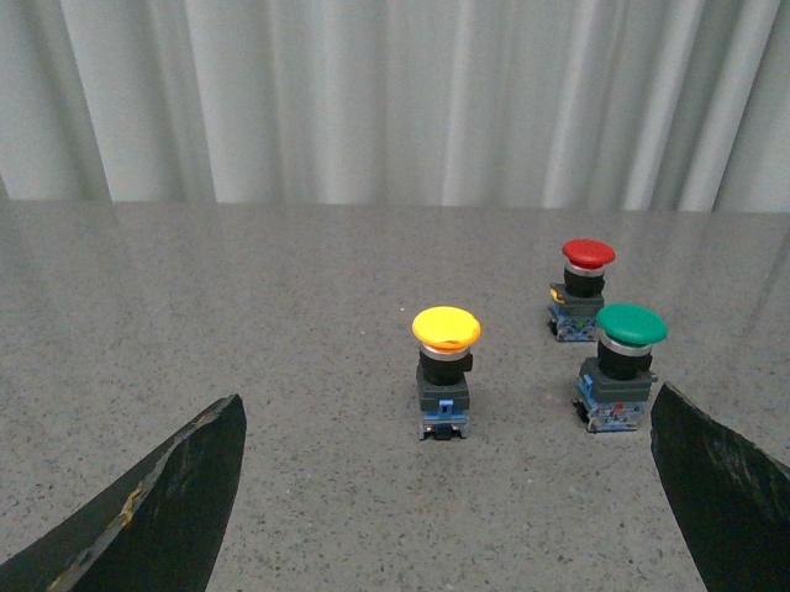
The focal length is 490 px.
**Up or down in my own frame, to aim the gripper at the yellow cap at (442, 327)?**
down

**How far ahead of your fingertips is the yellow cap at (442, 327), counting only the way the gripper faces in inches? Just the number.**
5.9

